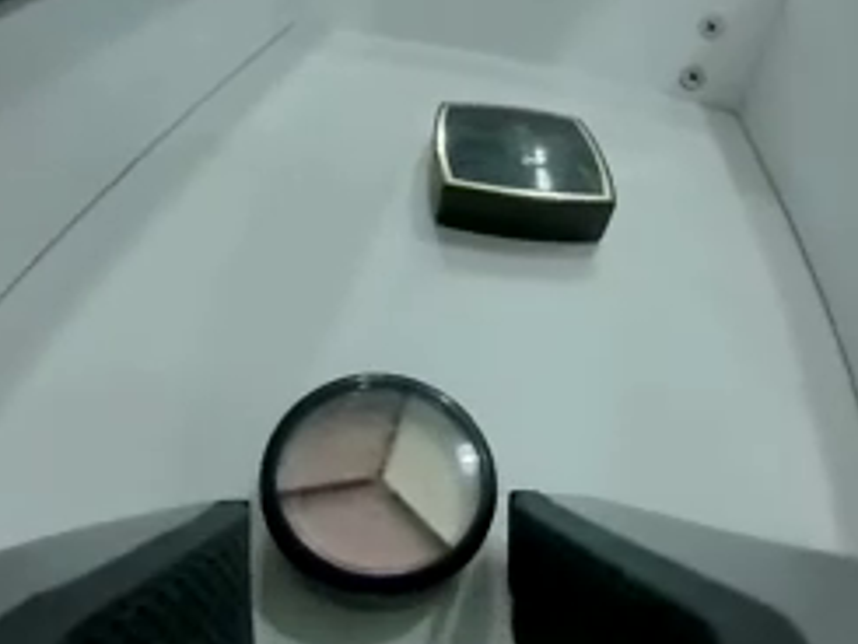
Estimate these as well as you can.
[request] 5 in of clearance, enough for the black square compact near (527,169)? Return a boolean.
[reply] True
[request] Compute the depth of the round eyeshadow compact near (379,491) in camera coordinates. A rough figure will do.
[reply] 4 in
